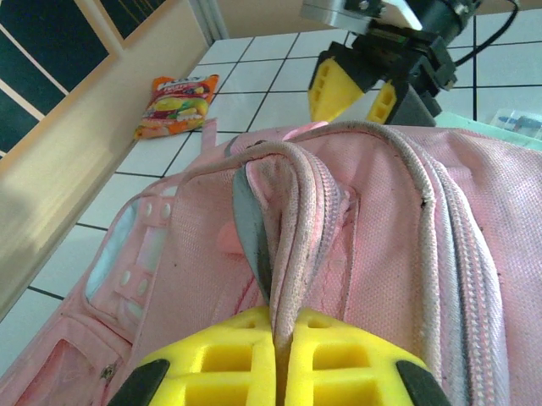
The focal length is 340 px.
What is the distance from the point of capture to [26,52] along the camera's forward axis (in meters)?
0.438

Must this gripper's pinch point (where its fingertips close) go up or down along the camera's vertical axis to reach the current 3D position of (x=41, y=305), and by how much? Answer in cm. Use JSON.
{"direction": "down", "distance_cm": 8.9}

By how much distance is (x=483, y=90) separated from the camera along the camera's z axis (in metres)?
0.429

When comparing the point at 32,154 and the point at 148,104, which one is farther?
the point at 148,104

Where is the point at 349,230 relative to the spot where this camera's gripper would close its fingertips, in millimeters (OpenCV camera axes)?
(23, -26, 8)

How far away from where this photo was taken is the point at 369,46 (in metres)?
0.277

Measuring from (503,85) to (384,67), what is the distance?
23.9 cm

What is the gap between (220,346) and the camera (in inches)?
2.81

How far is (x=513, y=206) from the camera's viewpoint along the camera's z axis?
97mm

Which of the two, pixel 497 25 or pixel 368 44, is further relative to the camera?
pixel 497 25

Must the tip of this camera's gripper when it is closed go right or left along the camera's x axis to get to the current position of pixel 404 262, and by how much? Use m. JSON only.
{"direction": "right", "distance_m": 0.035}

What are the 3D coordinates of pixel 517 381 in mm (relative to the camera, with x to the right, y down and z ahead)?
(58, 41, 77)

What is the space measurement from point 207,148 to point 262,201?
41.3 cm

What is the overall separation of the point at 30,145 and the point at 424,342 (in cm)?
53.1

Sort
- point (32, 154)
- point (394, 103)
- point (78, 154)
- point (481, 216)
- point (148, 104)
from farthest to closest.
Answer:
point (148, 104), point (78, 154), point (32, 154), point (394, 103), point (481, 216)

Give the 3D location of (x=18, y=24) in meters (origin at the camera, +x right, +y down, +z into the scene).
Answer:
(-0.323, -0.232, 0.427)

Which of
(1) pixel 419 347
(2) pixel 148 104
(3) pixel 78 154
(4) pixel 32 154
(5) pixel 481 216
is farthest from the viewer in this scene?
(2) pixel 148 104

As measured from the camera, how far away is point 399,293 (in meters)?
0.087

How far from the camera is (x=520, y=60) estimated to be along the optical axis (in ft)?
1.456

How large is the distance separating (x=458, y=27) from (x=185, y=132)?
402 millimetres

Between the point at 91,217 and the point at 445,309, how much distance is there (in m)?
0.497

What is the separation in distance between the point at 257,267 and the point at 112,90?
1.857 feet

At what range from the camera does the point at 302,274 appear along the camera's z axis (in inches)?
3.23

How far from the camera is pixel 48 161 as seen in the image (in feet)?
1.551

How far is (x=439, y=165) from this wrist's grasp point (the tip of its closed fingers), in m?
0.067

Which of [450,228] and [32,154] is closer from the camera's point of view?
[450,228]

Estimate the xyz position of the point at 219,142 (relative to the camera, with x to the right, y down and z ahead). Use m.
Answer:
(-0.075, -0.094, 0.507)
